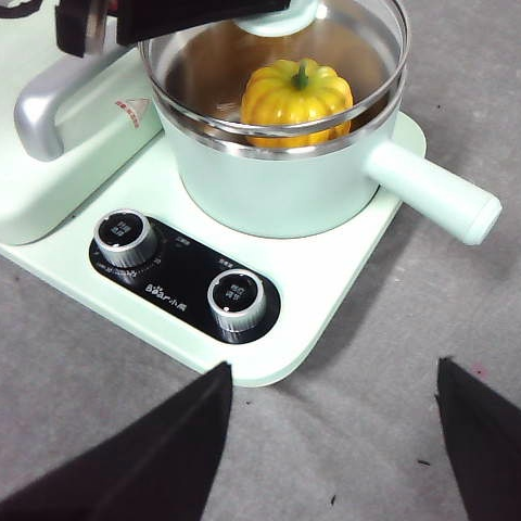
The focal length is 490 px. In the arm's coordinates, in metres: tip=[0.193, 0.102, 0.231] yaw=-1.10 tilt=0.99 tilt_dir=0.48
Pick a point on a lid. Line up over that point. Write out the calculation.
Lid: at (380, 33)
Where the gripper would land: (333, 514)
Error right in the picture ≈ 0.026 m
Error up in the picture ≈ 0.252 m
Picture right, in the arm's axes = (cos(yaw), sin(yaw)) = (cos(-1.10), sin(-1.10)) = (0.454, -0.891)
Picture up, in the arm's axes = (-sin(yaw), cos(yaw)) = (0.891, 0.454)
Move = error right × picture right + error up × picture up = 0.026 × (0.454, -0.891) + 0.252 × (0.891, 0.454) = (0.236, 0.091) m
Goal = tip + move = (0.193, 0.102) + (0.236, 0.091) = (0.429, 0.193) m
Length of the move = √(0.236² + 0.091²) = 0.253 m
Lined up to begin with (within 0.02 m)? 0.253 ≥ 0.02, so no
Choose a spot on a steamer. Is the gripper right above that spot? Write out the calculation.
Steamer: at (283, 185)
Where the gripper would land: (333, 514)
Error right in the picture ≈ -0.031 m
Error up in the picture ≈ 0.153 m
Picture right, in the arm's axes = (cos(yaw), sin(yaw)) = (cos(-1.10), sin(-1.10)) = (0.454, -0.891)
Picture up, in the arm's axes = (-sin(yaw), cos(yaw)) = (0.891, 0.454)
Move = error right × picture right + error up × picture up = -0.031 × (0.454, -0.891) + 0.153 × (0.891, 0.454) = (0.122, 0.097) m
Goal = tip + move = (0.193, 0.102) + (0.122, 0.097) = (0.315, 0.199) m
Length of the move = √(0.122² + 0.097²) = 0.156 m
Lined up (within 0.02 m)? 0.156 ≥ 0.02, so no
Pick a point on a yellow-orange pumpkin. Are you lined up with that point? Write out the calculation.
Yellow-orange pumpkin: at (295, 98)
Where the gripper would land: (333, 514)
Error right in the picture ≈ -0.029 m
Error up in the picture ≈ 0.235 m
Picture right, in the arm's axes = (cos(yaw), sin(yaw)) = (cos(-1.10), sin(-1.10)) = (0.454, -0.891)
Picture up, in the arm's axes = (-sin(yaw), cos(yaw)) = (0.891, 0.454)
Move = error right × picture right + error up × picture up = -0.029 × (0.454, -0.891) + 0.235 × (0.891, 0.454) = (0.196, 0.133) m
Goal = tip + move = (0.193, 0.102) + (0.196, 0.133) = (0.389, 0.235) m
Length of the move = √(0.196² + 0.133²) = 0.237 m
Lined up (within 0.02 m)? 0.237 ≥ 0.02, so no
